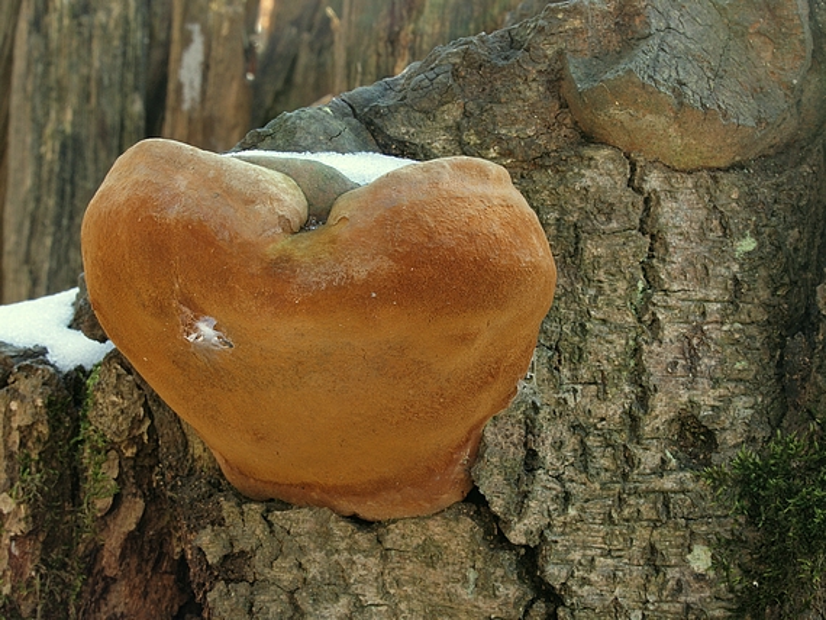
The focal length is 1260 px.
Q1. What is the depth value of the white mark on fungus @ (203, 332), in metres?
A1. 0.393

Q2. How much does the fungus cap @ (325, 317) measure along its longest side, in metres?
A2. 0.140

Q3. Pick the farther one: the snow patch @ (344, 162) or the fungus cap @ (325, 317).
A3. snow patch

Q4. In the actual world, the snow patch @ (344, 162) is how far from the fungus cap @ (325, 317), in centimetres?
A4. 9.4

